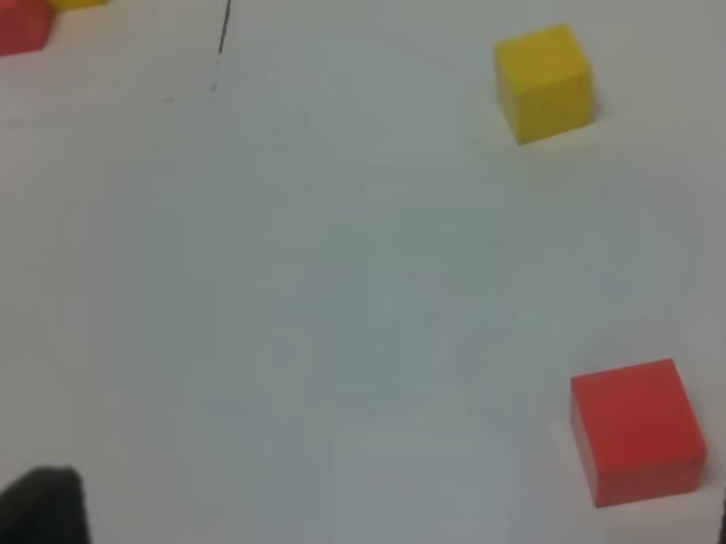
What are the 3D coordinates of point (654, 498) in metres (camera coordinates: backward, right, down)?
(-0.325, 0.107, 0.083)

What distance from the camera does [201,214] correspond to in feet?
1.465

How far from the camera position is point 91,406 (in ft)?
1.271

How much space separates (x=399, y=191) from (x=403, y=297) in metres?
0.065

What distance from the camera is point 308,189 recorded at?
1.463 ft

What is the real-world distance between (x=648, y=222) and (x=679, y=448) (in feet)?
0.425

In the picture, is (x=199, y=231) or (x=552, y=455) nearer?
(x=552, y=455)

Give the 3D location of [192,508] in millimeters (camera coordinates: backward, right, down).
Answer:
(-351, -68, 94)

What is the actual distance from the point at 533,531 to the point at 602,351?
8.3 centimetres

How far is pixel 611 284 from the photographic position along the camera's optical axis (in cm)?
38.3

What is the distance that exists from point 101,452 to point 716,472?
245 mm

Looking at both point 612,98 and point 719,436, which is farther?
point 612,98

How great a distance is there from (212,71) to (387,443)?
26.2 centimetres

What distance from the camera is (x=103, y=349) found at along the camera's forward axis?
40.5 cm

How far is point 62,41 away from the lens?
1.808 ft

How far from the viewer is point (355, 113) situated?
0.473 meters

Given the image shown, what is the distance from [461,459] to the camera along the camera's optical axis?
347 millimetres

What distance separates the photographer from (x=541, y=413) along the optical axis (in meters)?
0.353

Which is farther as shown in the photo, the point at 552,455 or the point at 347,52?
the point at 347,52

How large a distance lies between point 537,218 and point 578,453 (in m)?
0.119

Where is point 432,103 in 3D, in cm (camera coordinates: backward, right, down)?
(-46.8, 3.7, -9.0)
